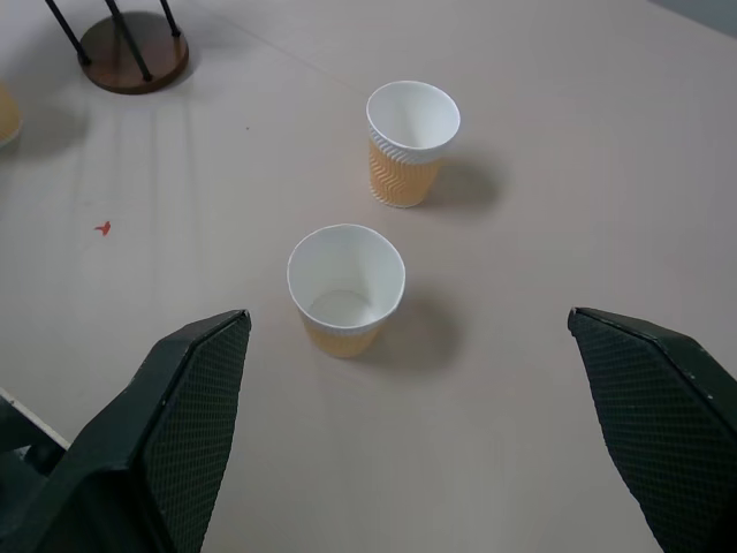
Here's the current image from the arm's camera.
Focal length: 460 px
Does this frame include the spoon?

No

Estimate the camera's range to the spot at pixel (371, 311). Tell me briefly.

13.9 inches or so.

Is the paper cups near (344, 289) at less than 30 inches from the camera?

Yes

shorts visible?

No

